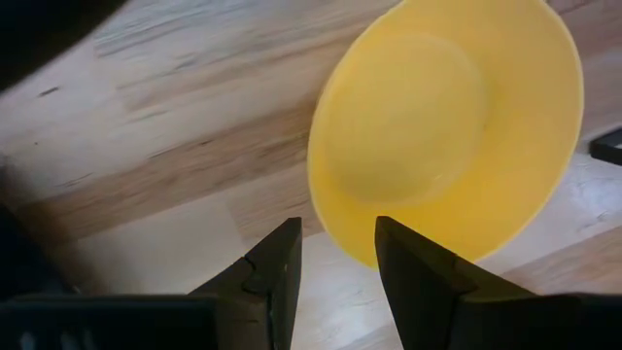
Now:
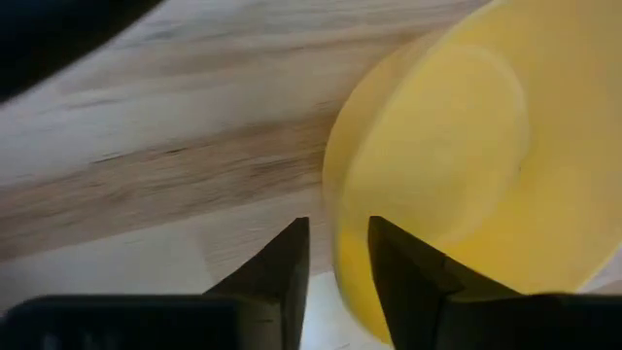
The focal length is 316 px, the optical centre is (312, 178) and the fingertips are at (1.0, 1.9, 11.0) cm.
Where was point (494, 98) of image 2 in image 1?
[442, 73]
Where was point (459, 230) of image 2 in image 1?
[433, 190]
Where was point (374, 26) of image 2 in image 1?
[337, 31]
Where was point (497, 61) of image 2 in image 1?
[438, 43]
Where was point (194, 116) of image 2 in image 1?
[215, 116]
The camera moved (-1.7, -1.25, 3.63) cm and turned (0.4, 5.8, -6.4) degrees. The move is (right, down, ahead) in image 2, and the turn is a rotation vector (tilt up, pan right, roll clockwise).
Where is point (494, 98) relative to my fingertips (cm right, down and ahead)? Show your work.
In image 1: (442, 73)
Lens distortion: small
With the camera's turn undone = (442, 73) rotated by (-0.4, -5.8, 6.4) degrees = (416, 92)
Shift in x = 416 - 494 = -78 px
Pixels from centre = 416 - 312 = 104 px
Depth = (focal length * move right - pixels from centre * move ahead) / shift = (316 * (-1.7) - 104 * 3.63) / (-78) = (-537.2 - 377.52) / (-78) = -914.72 / (-78) = 11.7 cm
Right of the camera = (x - centre x) * depth / focal length = (494 - 312) * 11.7 / 316 = 6.7 cm
Down from the camera = (y - centre y) * depth / focal length = (98 - 178) * 11.7 / 316 = -3.0 cm
From the fingertips = (right, down, depth) - fingertips = (6.7, -3.0, 11.7) - (1.0, 1.9, 11.0) = (5.7, -4.9, 0.7) cm
Between the fingers? no
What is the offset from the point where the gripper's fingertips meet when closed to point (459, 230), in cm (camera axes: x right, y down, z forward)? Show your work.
In image 1: (433, 190)
Lens distortion: small
With the camera's turn undone = (433, 190) rotated by (-0.4, -5.8, 6.4) degrees = (396, 203)
Shift in x = 396 - 459 = -63 px
Pixels from centre = 396 - 312 = 84 px
Depth = (focal length * move right - pixels from centre * move ahead) / shift = (316 * (-1.7) - 84 * 3.63) / (-63) = (-537.2 - 304.92) / (-63) = -842.12 / (-63) = 13.4 cm
Right of the camera = (x - centre x) * depth / focal length = (459 - 312) * 13.4 / 316 = 6.2 cm
Down from the camera = (y - centre y) * depth / focal length = (230 - 178) * 13.4 / 316 = 2.2 cm
From the fingertips = (right, down, depth) - fingertips = (6.2, 2.2, 13.4) - (1.0, 1.9, 11.0) = (5.2, 0.3, 2.4) cm
Between the fingers? no
